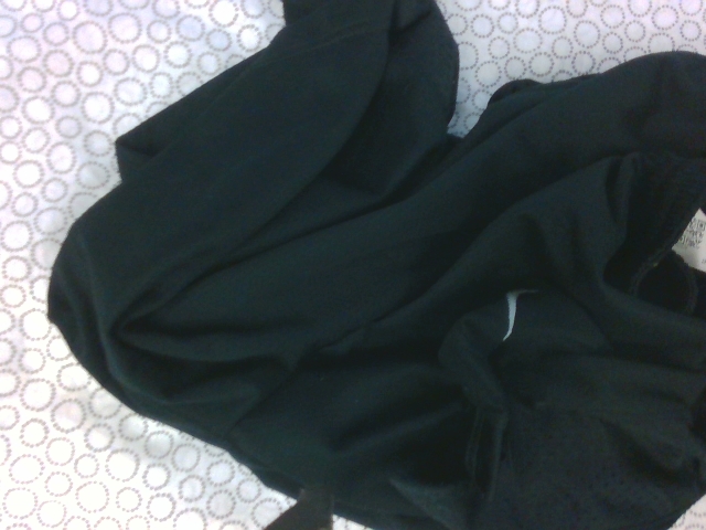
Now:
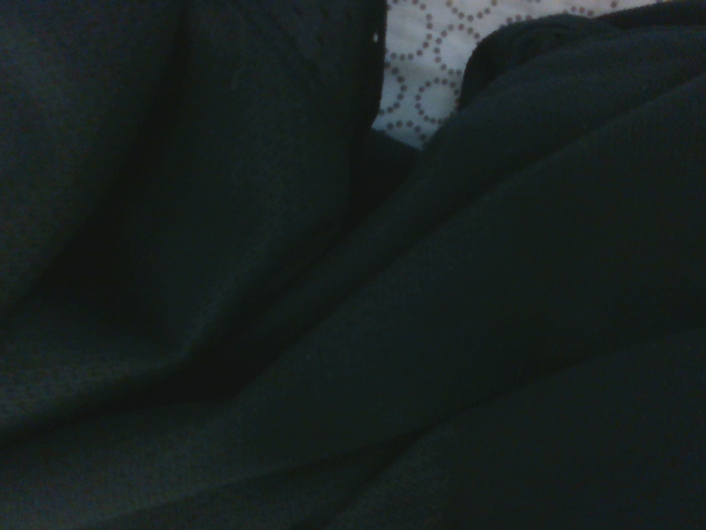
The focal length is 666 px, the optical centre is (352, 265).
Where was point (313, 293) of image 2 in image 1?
[443, 166]
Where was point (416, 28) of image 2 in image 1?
[466, 95]
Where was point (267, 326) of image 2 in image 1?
[425, 178]
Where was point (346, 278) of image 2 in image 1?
[455, 160]
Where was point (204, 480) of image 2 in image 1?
[411, 220]
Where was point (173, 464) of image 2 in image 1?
[399, 214]
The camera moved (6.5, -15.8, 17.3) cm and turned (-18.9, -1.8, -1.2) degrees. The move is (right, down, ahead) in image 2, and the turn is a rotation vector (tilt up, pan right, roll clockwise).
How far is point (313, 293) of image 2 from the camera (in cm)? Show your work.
Match in image 1: (443, 166)
Lens distortion: small
Corrected for the turn = (443, 166) rotated by (18.9, 1.8, 1.2) degrees = (481, -78)
Shift in y = -78 − 293 = -371 px
Pixels from centre = -78 − 265 = -343 px
Depth = (focal length × move down − pixels from centre × move ahead) / shift = (666 × (-15.8) − (-343) × 17.3) / (-371) = (-10522.8 − (-5933.9)) / (-371) = -4588.9 / (-371) = 12.4 cm
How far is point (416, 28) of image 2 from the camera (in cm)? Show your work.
Match in image 1: (466, 95)
Lens distortion: small
Corrected for the turn = (466, 95) rotated by (18.9, 1.8, 1.2) degrees = (514, -170)
Shift in y = -170 − 28 = -198 px
Pixels from centre = -170 − 265 = -435 px
Depth = (focal length × move down − pixels from centre × move ahead) / shift = (666 × (-15.8) − (-435) × 17.3) / (-198) = (-10522.8 − (-7525.5)) / (-198) = -2997.3 / (-198) = 15.1 cm
